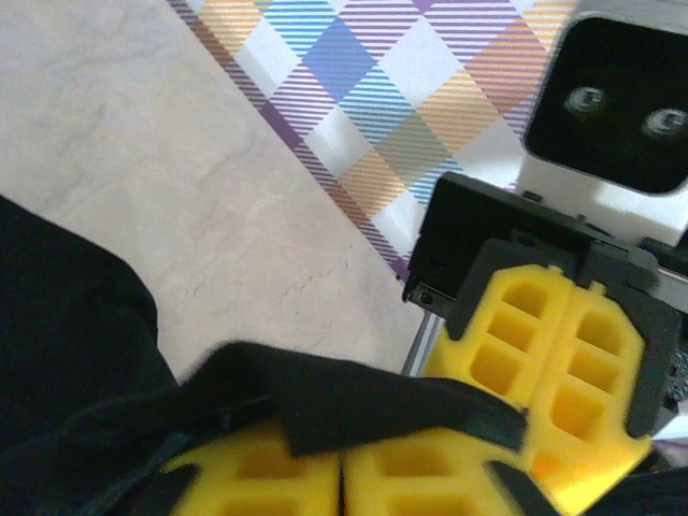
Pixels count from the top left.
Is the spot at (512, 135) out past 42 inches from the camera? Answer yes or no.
No
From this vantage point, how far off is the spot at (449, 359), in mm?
101
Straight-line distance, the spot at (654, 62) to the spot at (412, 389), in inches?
4
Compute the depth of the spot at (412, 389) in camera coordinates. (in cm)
8
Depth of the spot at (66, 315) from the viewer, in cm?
30
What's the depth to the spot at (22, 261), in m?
0.30
